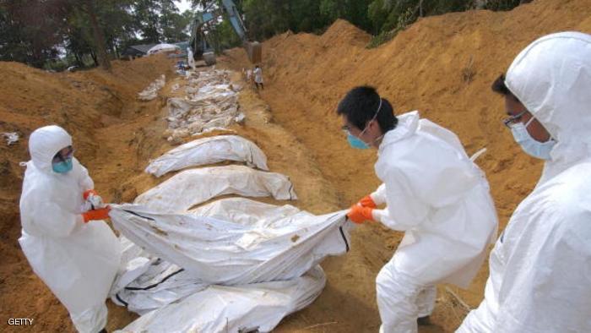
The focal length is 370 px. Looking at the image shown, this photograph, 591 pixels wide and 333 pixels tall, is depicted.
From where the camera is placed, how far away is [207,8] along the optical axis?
18531 millimetres

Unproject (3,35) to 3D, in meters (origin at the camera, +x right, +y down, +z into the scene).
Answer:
(-18.18, -8.18, 22.97)

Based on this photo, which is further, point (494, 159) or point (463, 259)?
point (494, 159)

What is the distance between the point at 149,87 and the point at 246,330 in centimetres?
1574

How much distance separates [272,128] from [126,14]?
75.5 feet

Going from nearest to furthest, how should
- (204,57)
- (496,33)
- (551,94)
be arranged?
1. (551,94)
2. (496,33)
3. (204,57)

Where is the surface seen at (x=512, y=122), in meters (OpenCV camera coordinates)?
(0.91, -0.19, 1.55)

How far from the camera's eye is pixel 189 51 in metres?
19.3

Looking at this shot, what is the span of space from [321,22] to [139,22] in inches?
846

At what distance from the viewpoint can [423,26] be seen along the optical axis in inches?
376

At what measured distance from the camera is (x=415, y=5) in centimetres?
1190

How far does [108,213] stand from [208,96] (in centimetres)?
786

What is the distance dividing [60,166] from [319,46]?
43.6 ft

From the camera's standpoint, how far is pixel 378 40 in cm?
1176

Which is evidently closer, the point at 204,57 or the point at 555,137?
the point at 555,137

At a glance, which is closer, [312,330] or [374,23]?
[312,330]

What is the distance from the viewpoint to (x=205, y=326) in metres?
2.57

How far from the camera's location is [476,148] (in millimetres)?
6211

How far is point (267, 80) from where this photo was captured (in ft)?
54.3

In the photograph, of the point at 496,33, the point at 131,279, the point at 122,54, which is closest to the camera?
the point at 131,279

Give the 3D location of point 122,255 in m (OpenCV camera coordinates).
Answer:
(-1.69, 0.87, 3.60)

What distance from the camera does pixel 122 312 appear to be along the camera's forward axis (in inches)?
129

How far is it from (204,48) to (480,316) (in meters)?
21.8
